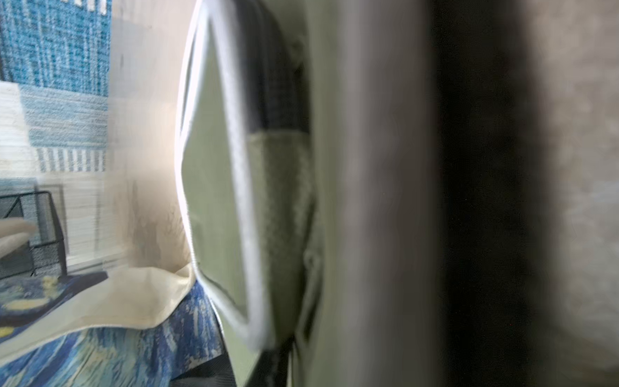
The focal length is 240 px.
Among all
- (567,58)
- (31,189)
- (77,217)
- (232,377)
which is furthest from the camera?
(77,217)

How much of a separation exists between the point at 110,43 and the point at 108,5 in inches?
2.21

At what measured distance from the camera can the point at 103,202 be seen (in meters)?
0.59

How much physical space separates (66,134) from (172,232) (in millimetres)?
417

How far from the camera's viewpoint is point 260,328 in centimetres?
7.3

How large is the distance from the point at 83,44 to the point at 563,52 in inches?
22.25

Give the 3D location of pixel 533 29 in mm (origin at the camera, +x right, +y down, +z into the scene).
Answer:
(51, -35, 52)

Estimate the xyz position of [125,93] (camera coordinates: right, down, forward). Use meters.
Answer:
(-0.258, -0.132, 0.328)

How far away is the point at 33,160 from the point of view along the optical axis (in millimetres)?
469

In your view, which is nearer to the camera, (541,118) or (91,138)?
(541,118)

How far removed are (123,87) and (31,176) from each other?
0.37m

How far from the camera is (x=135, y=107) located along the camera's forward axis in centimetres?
30.2

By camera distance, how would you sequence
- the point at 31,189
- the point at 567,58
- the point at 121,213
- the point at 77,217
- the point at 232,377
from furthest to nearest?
the point at 77,217 > the point at 31,189 > the point at 121,213 > the point at 232,377 > the point at 567,58

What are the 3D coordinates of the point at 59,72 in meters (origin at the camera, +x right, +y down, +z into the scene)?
(-0.416, -0.187, 0.386)

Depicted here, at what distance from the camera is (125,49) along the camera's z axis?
303 millimetres

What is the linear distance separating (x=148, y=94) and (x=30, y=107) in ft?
1.10

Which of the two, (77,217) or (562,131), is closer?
(562,131)

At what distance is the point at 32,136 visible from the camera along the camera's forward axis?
0.44m

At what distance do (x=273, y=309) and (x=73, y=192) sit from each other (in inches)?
29.37

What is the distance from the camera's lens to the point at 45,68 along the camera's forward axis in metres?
0.37

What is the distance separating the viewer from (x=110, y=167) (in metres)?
0.47

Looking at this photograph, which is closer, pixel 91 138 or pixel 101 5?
pixel 101 5
